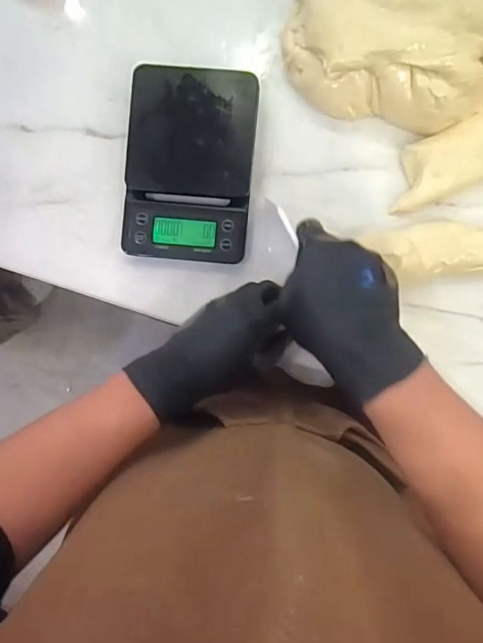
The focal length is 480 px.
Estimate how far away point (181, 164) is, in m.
0.473
